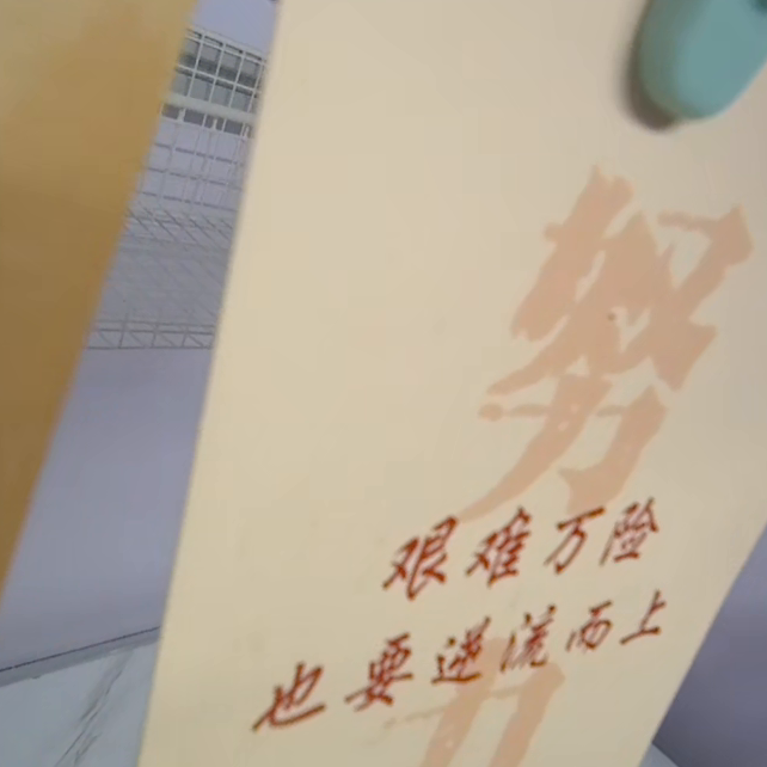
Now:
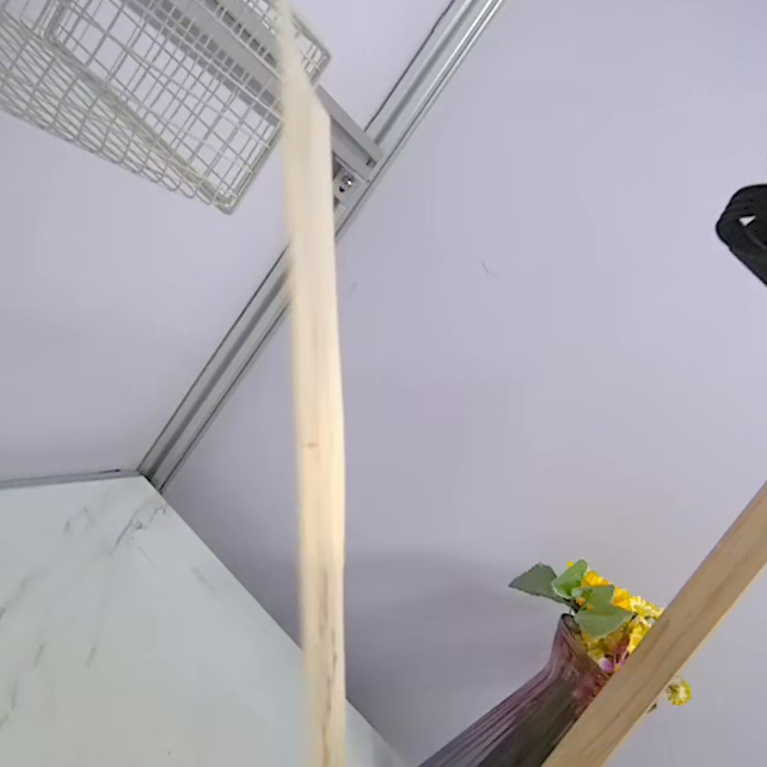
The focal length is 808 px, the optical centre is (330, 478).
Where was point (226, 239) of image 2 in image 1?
hidden
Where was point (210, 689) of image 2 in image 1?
out of view
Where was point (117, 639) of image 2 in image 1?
hidden
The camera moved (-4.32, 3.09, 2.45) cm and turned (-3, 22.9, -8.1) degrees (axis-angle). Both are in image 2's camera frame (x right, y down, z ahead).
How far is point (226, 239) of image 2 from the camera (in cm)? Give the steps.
Match in image 1: hidden, so can't triangulate
Estimated depth ≈ 72.3 cm
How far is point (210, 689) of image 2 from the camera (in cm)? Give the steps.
Match in image 1: out of view, so can't triangulate
Estimated depth ≈ 65.5 cm
